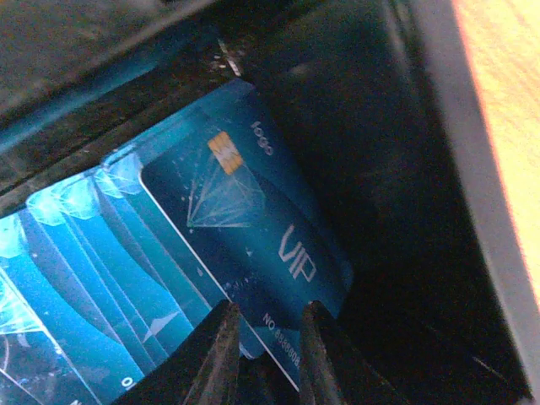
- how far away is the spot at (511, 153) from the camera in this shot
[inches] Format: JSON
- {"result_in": 6.7}
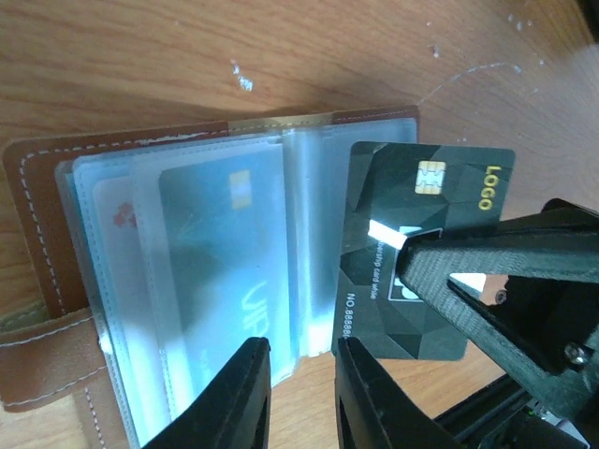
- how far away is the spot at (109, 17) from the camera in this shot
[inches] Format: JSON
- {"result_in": 3.6}
